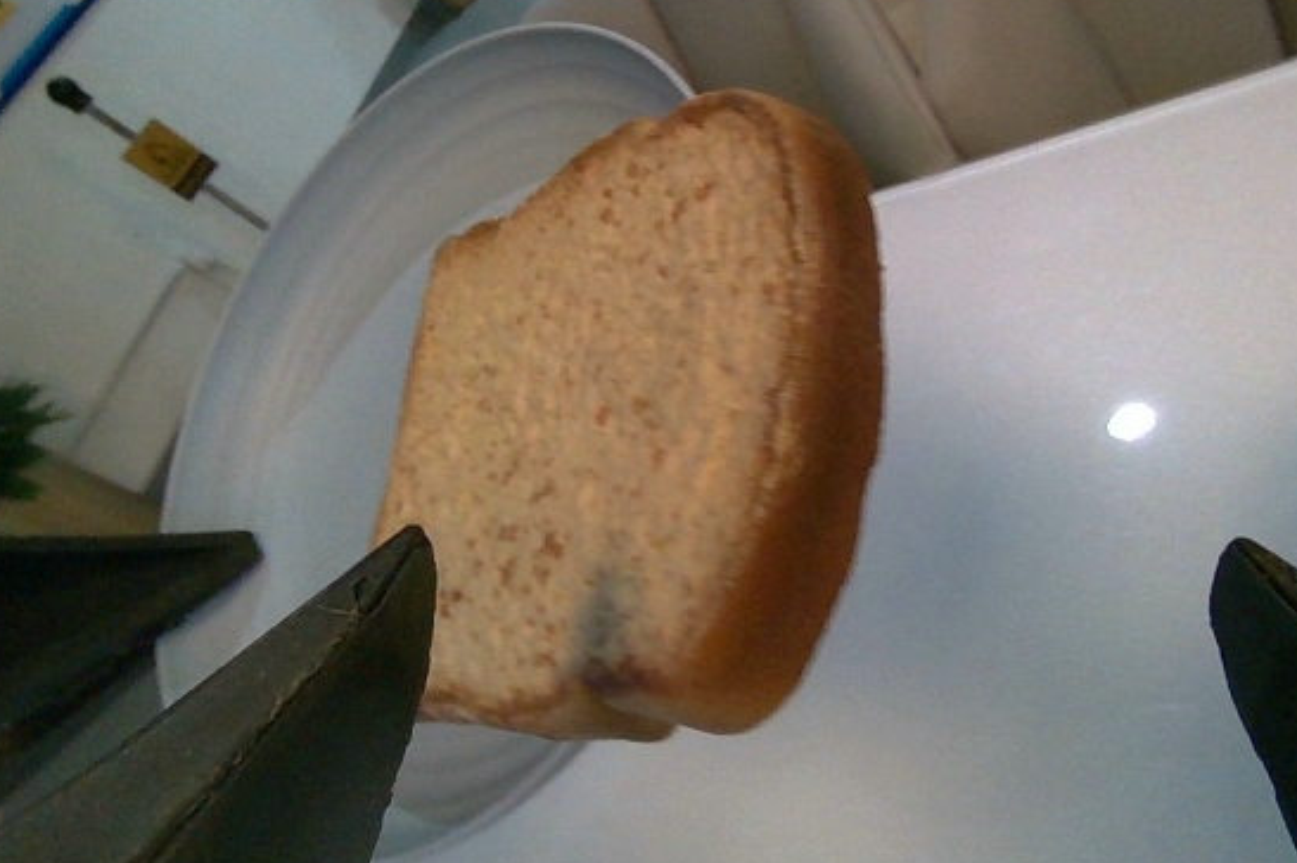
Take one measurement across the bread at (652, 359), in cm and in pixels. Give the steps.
True span ~ 10.4 cm
Edge pixels: (577, 735), (705, 95)
Span in the image = sqrt((705 - 577)**2 + (735 - 95)**2) = 653 px
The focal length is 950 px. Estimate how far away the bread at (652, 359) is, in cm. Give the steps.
Distance = focal length * true span / span in the image = 950 * 10.4 / 653 = 15.1 cm
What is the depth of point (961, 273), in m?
0.577
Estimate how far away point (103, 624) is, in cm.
24.1
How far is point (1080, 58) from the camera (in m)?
0.688
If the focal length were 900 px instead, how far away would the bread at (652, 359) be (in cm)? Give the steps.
Distance = focal length * true span / span in the image = 900 * 10.4 / 653 = 14.3 cm
